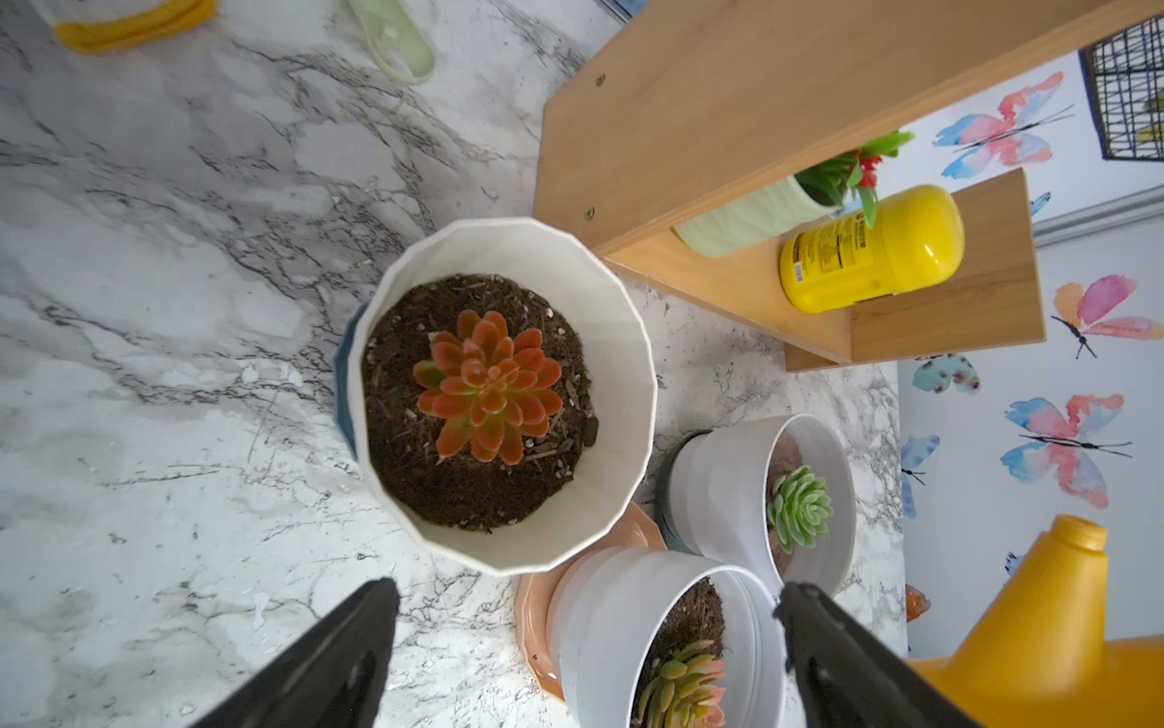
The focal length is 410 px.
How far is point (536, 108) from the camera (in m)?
0.341
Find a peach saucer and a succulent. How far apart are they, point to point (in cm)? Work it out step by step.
Peach saucer: at (632, 532), depth ≈ 33.3 cm
Succulent: at (487, 377), depth ≈ 17.6 cm
Difference in the image plane ≈ 14.4 cm
Depth difference = 33.3 - 17.6 = 15.7 cm
Straight-line distance = √(difference in the image plane² + depth difference²) = √(14.4² + 15.7²) = 21.3 cm
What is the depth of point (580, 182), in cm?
28.5
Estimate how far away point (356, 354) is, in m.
0.135
